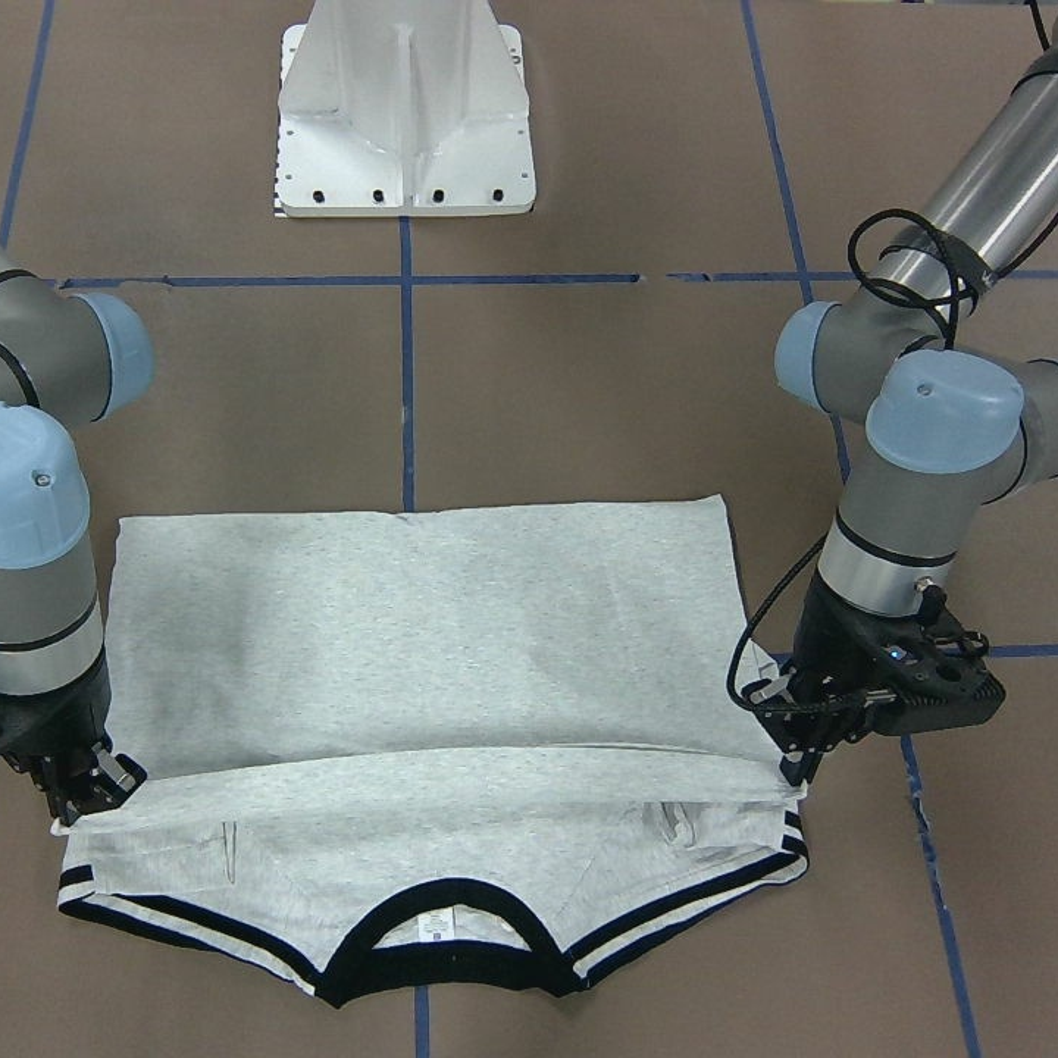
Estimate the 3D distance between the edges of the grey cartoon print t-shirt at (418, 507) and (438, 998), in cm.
38.6
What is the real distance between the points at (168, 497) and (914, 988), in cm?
71.1
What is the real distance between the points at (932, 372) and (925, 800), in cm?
39.7
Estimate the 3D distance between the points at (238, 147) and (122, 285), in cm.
20.8
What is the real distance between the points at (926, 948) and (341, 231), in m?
0.817
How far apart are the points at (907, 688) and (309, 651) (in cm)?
45.5
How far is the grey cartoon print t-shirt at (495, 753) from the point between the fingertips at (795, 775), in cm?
22.7
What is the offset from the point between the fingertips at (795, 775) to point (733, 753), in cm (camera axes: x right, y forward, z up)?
-4.3, 1.6, 1.3
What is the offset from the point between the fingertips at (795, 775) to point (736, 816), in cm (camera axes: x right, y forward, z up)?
-4.3, 0.7, -3.3
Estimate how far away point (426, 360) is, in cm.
96.4
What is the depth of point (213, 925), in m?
0.745
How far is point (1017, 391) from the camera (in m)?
0.562
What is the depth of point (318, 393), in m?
0.942
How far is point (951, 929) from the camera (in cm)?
76.7
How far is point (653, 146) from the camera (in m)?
1.086
